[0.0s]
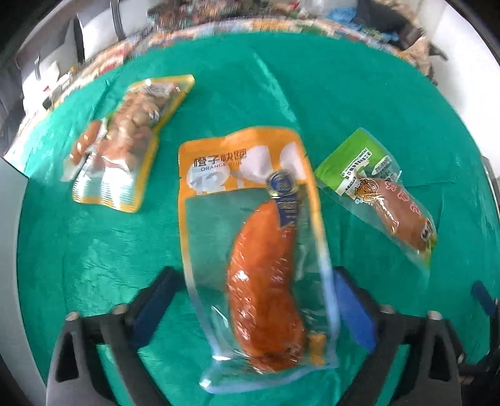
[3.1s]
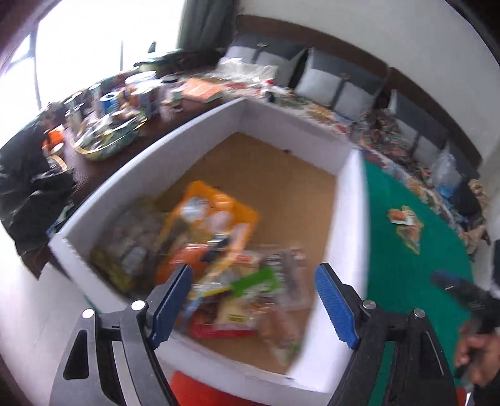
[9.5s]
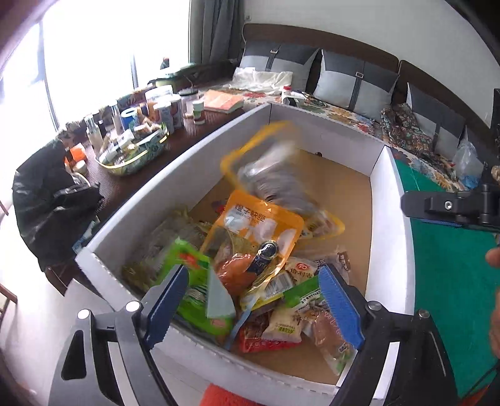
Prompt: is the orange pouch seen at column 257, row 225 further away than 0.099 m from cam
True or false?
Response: true

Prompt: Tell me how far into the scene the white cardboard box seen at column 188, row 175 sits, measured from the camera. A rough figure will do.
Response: 0.26 m

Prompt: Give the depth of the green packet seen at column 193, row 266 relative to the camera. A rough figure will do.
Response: 0.19 m

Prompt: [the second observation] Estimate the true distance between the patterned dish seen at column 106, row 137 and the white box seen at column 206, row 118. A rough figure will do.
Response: 0.34 m

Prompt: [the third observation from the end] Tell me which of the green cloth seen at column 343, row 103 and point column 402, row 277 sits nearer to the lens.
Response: point column 402, row 277

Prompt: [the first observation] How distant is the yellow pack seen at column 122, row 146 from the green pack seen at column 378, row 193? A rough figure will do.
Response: 0.20 m

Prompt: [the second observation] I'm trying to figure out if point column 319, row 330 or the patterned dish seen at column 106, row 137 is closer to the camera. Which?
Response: point column 319, row 330

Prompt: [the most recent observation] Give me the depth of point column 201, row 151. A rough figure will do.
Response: 0.26 m

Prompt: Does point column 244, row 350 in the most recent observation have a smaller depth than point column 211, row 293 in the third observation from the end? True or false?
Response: false

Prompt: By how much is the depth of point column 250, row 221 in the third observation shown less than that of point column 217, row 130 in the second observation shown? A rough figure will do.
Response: 0.17 m

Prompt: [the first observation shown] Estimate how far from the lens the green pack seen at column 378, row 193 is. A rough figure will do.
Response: 0.12 m

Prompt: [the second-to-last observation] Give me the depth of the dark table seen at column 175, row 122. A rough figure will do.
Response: 0.61 m

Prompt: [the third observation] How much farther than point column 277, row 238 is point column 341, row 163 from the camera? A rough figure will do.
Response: 0.23 m

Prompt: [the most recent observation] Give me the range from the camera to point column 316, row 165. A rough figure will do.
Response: 0.42 m

